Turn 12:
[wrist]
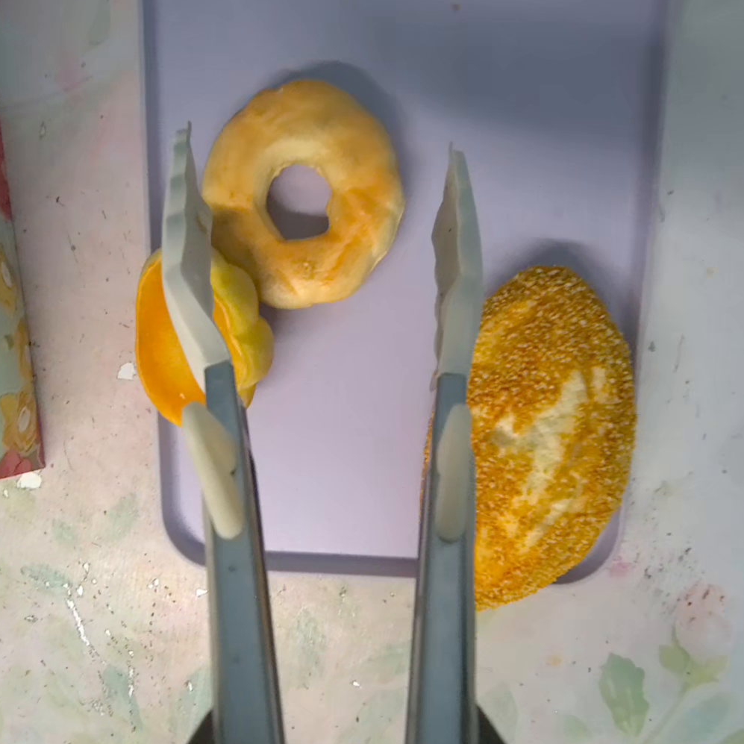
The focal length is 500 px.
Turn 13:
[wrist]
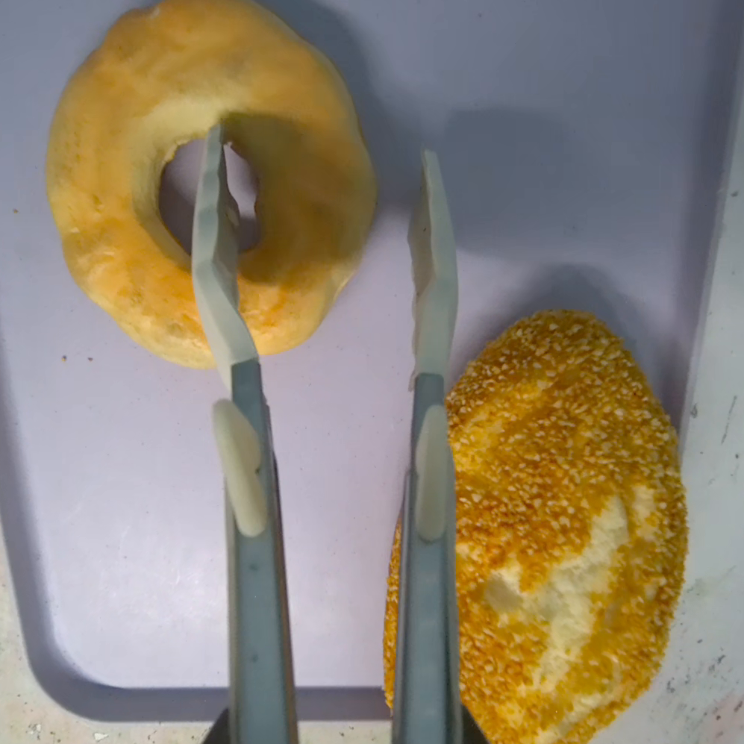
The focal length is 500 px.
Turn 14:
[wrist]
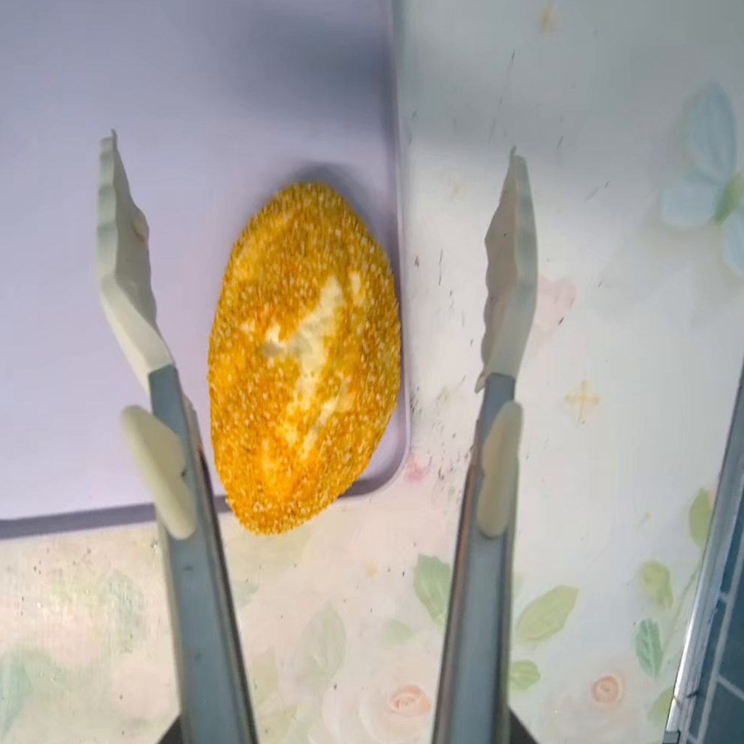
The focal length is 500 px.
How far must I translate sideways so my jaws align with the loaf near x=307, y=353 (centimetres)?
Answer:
left by 1.0
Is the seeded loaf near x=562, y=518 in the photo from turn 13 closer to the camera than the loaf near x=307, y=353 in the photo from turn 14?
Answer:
Yes.
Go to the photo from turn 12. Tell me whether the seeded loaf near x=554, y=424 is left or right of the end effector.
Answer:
right
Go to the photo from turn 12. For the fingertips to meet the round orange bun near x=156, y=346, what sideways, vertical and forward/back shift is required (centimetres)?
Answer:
left by 8.8, up by 1.4, forward by 18.7
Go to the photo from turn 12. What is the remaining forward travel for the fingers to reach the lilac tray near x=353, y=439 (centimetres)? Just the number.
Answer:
20.5
